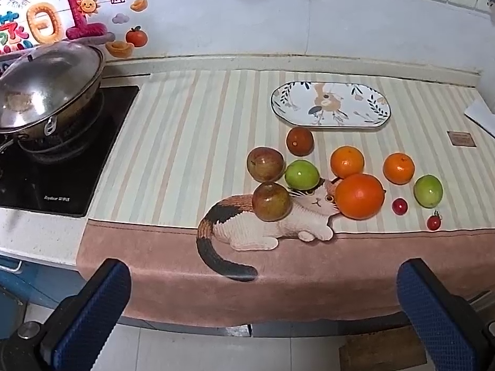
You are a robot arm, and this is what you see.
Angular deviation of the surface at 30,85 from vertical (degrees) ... 67 deg
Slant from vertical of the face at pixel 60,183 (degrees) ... 89 deg
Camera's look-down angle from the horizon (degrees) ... 54 deg
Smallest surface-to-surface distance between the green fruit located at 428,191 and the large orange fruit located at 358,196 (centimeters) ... 8.4 centimetres
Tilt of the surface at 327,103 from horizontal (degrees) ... 3 deg
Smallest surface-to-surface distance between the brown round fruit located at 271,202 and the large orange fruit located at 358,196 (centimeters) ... 7.9 centimetres
